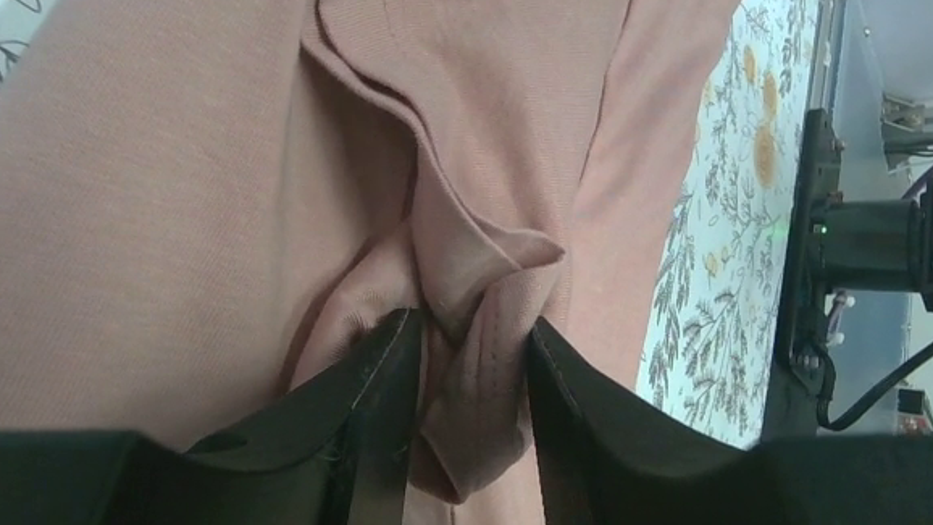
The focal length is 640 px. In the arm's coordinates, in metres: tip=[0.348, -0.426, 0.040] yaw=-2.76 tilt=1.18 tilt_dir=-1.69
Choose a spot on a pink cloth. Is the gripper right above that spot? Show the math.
Pink cloth: at (473, 341)
Going straight down, the gripper lands at: (467, 326)
Error right in the image ≈ -0.007 m
Error up in the image ≈ -0.002 m
Image right, in the arm's axes = (cos(yaw), sin(yaw)) = (cos(-2.76), sin(-2.76)) = (-0.928, -0.372)
Image up, in the arm's axes = (-sin(yaw), cos(yaw)) = (0.372, -0.928)
Move = error right × image right + error up × image up = -0.007 × (-0.928, -0.372) + (-0.002) × (0.372, -0.928) = (0.006, 0.004) m
New position = tip + move = (0.348, -0.426) + (0.006, 0.004) = (0.354, -0.422) m
Length of the move = √(0.006² + 0.004²) = 0.007 m
Lined up (within 0.02 m)? 0.007 < 0.02, so yes
